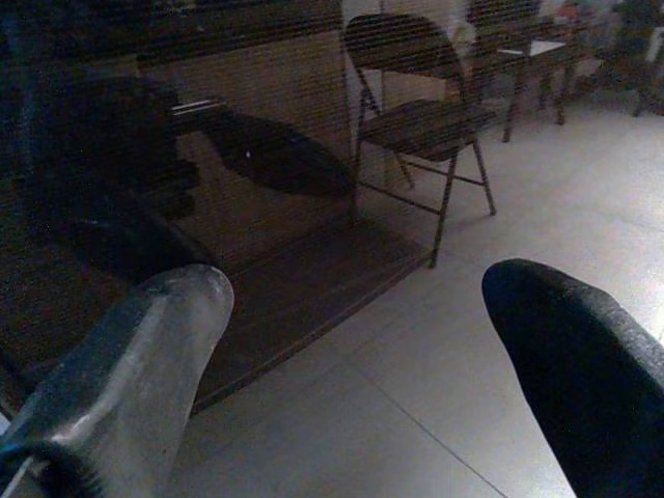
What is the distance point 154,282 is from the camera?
0.259 ft

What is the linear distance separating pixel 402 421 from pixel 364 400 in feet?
0.275

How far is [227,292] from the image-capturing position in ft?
0.339

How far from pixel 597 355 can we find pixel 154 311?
7.2 cm

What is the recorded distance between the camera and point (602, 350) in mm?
66

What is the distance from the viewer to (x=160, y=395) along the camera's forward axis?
6.6cm

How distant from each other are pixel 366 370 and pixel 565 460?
86.4 centimetres

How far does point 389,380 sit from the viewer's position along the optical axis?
889 millimetres

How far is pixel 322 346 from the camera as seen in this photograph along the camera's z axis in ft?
3.220

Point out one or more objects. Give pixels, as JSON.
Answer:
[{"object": "folding chair", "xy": [415, 113]}]

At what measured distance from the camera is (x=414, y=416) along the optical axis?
831mm

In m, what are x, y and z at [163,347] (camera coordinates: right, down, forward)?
(-0.027, 0.017, 0.069)

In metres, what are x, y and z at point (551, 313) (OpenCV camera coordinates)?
(0.040, 0.013, 0.077)

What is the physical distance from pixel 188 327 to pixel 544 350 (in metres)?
0.066

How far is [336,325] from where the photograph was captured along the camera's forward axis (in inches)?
40.15
